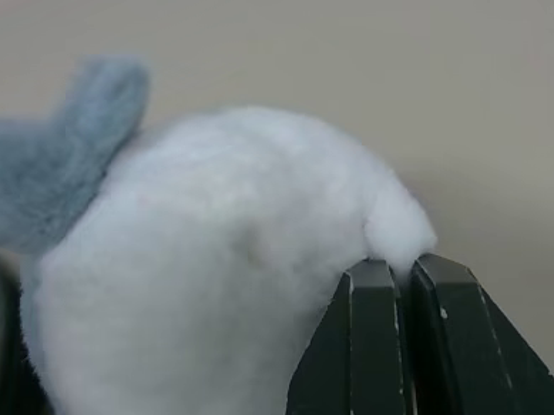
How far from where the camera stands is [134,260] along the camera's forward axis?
8.9cm

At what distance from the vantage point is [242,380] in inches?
3.58

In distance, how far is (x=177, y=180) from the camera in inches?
3.77

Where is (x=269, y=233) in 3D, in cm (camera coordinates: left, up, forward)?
(0.1, -0.4, 9.5)

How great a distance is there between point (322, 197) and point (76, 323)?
0.045 m

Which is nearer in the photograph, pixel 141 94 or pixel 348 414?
pixel 348 414

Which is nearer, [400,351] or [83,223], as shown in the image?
[400,351]

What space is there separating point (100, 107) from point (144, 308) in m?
0.040

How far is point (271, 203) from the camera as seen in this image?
9.6cm

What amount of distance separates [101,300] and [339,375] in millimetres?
43

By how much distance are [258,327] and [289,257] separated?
0.50 inches

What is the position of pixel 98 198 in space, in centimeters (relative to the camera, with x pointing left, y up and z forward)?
(3.0, 0.1, 10.0)

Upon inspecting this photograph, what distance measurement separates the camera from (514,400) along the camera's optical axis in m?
0.061

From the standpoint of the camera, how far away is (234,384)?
91 mm

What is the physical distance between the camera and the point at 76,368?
9.2 centimetres

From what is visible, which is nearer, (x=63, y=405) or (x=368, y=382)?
(x=368, y=382)

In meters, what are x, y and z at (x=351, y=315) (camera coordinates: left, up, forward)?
(-0.010, -0.015, 0.075)

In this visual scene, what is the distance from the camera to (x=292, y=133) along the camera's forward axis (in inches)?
4.23

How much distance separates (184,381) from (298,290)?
23mm

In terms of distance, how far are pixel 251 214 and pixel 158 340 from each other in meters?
0.025

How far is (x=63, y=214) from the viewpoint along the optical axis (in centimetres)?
10.1
